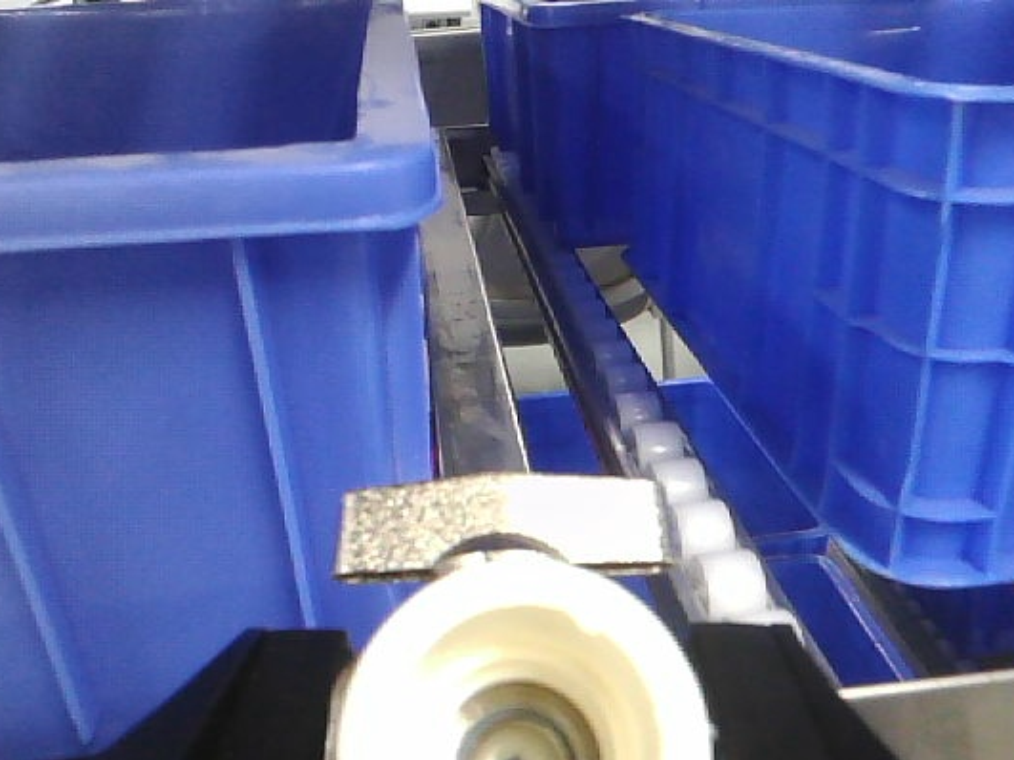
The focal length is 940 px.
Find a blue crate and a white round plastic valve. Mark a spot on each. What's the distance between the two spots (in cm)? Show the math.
Blue crate: at (172, 199), depth: about 20.4 cm
White round plastic valve: at (520, 739), depth: about 9.0 cm
Offset across the image: about 10.6 cm
Depth offset = 20.4 - 9.0 = 11.4 cm
Distance = sqrt(offset across the image^2 + depth offset^2) = sqrt(10.6^2 + 11.4^2) = 15.6 cm
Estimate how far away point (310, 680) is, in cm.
9.5
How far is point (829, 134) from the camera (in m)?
0.338
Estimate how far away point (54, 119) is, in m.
0.593
